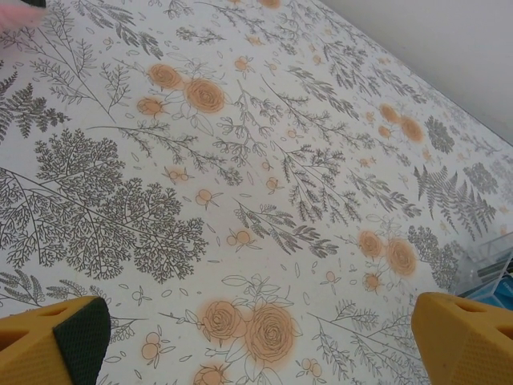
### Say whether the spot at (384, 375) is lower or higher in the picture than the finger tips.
lower

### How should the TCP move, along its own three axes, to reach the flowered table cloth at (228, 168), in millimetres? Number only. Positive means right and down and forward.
-26, 32, 198

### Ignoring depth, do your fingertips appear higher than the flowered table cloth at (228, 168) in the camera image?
no

